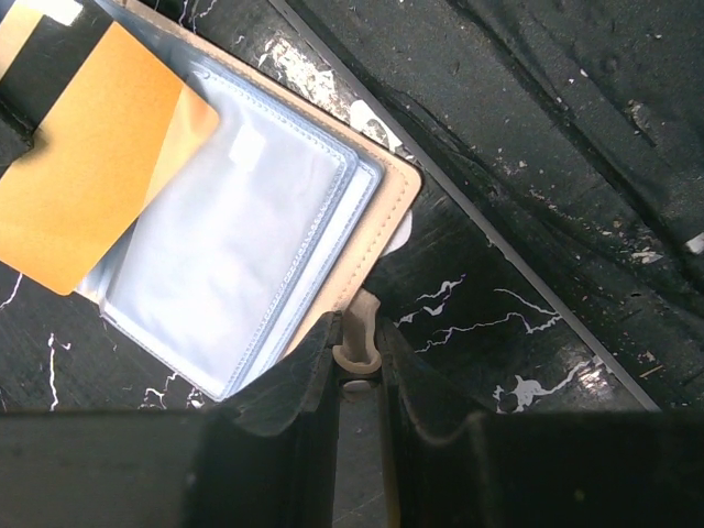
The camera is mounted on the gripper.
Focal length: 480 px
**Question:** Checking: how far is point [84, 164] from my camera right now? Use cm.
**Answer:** Roughly 14.2 cm

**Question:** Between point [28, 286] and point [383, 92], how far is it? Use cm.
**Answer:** Roughly 16.1 cm

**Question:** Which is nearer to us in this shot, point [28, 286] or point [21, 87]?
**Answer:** Point [21, 87]

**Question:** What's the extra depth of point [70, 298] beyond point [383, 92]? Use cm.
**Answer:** Roughly 5.2 cm

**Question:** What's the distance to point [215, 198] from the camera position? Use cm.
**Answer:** Roughly 14.6 cm

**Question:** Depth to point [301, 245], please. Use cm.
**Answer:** Roughly 14.2 cm

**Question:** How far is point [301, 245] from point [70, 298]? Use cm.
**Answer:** Roughly 10.7 cm

